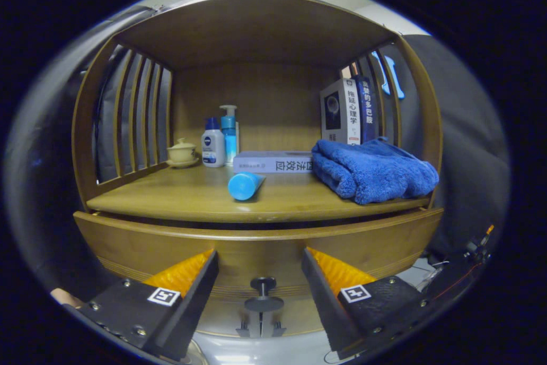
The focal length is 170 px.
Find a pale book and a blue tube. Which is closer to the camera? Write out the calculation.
Pale book: at (272, 162), depth ≈ 33.4 cm
Blue tube: at (245, 185), depth ≈ 18.8 cm
Compare the depths: 18.8 < 33.4
Closer to the camera: blue tube
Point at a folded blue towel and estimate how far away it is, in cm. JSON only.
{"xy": [372, 170], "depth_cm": 16.3}
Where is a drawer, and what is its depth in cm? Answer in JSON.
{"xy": [257, 249], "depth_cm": 13.8}
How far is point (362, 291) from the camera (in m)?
0.063
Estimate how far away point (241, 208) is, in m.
0.177
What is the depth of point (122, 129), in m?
0.242
